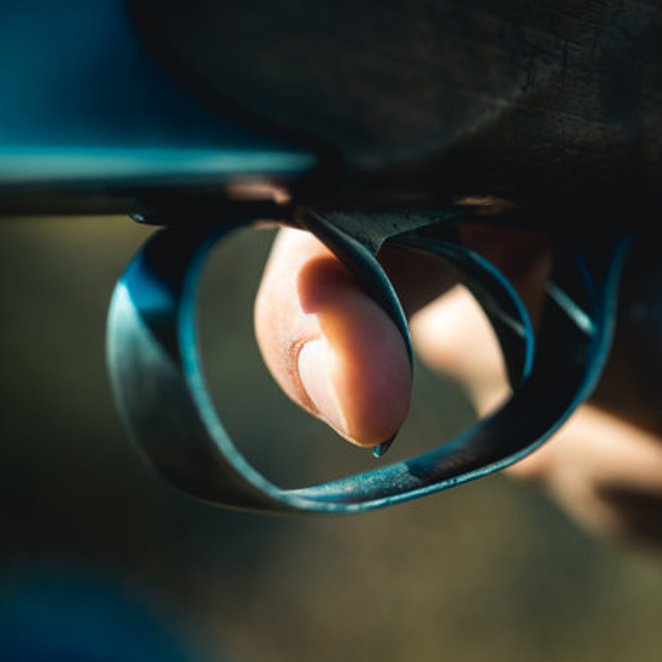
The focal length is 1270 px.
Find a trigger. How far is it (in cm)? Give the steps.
Position in the image: (488, 300)
Endpoints: (418, 235), (531, 368)
Apparent span = sqrt((531 - 418)**2 + (368 - 235)**2) = 175 px
Real span ~ 3.0 cm
Depth = focal length * real span / apparent span = 1270 * 3.0 / 175 = 21.8 cm
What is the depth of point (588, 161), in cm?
19.1
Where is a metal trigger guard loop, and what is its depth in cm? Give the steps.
Position in the image: (355, 238)
Endpoints: (112, 373), (604, 352)
Apparent span = sqrt((604 - 112)**2 + (373 - 352)**2) = 492 px
Real span ~ 7.0 cm
Depth = focal length * real span / apparent span = 1270 * 7.0 / 492 = 18.1 cm
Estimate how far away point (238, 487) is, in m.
0.175
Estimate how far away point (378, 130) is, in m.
0.163
